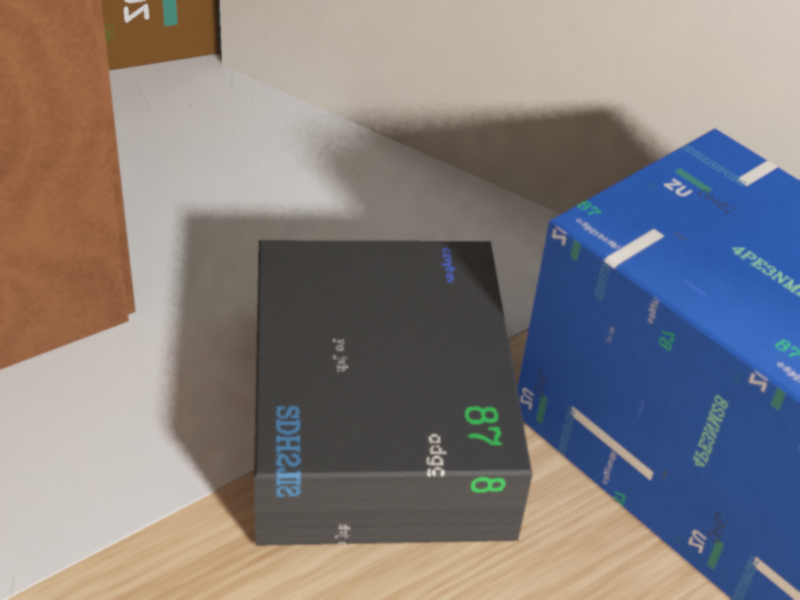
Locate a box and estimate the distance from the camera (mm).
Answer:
[385,396], 336 mm

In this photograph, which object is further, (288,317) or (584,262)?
(288,317)

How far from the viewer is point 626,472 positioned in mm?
344

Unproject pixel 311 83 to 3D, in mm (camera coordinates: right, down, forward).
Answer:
(-33, -80, 474)

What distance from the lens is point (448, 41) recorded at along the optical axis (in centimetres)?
42.6

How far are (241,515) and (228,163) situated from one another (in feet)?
0.501

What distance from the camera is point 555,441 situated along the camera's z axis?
363 millimetres

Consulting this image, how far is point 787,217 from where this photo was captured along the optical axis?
0.329 meters

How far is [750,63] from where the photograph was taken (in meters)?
0.369

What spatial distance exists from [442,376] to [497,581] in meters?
0.056

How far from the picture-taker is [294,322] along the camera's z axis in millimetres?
353

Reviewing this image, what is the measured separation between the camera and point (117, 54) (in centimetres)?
48.3

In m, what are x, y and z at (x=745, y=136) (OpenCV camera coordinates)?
(0.104, -0.049, 0.384)

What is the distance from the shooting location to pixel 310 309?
35.7 cm

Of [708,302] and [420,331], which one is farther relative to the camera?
[420,331]

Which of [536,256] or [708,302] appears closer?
[708,302]

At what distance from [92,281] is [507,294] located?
0.130m

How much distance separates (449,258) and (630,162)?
7.7 centimetres
